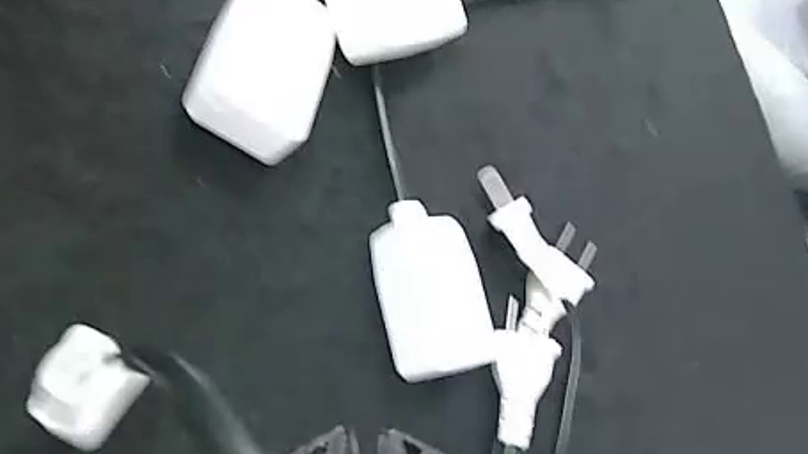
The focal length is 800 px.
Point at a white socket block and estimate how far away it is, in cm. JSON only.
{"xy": [393, 0], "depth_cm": 24.4}
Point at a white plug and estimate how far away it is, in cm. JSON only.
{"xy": [254, 91], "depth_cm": 21.2}
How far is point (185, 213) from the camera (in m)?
0.218
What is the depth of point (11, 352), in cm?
18.6
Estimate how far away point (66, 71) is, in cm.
20.2
